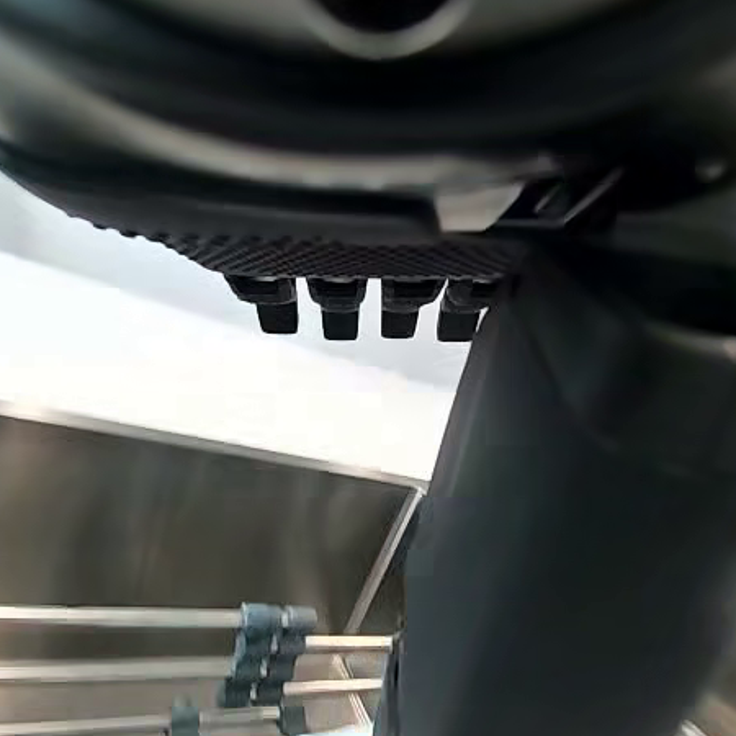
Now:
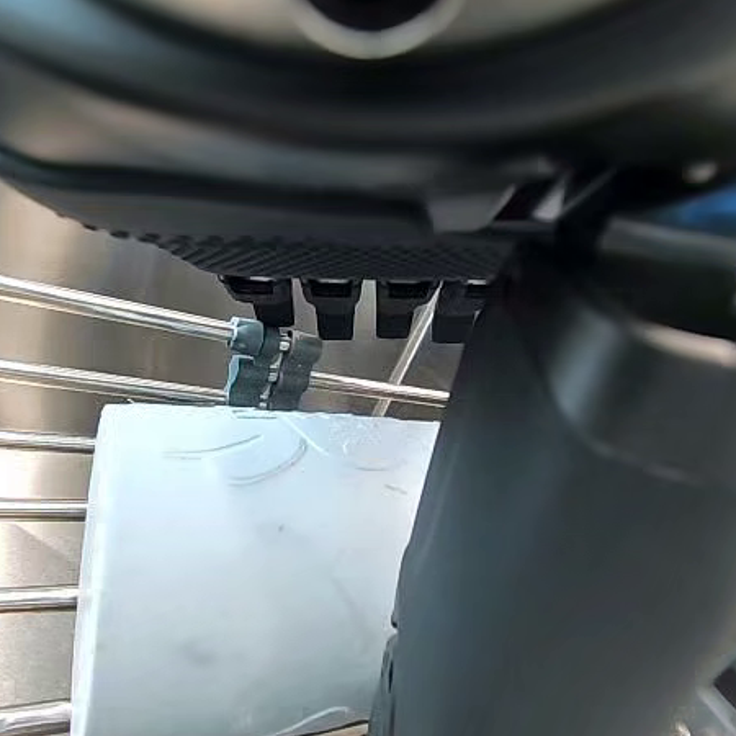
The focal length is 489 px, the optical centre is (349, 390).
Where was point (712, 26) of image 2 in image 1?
on the gripper
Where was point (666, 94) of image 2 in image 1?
on the gripper
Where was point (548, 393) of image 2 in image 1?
on the gripper
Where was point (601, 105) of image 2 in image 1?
on the gripper
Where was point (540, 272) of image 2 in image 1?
on the gripper
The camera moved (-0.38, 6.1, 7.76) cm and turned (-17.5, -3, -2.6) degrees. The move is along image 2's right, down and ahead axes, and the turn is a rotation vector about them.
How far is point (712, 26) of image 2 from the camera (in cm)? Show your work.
In image 1: it moves with the camera, so can't triangulate
Estimated depth ≈ 3.7 cm
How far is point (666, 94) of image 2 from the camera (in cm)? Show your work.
In image 1: it moves with the camera, so can't triangulate
Estimated depth ≈ 4.0 cm
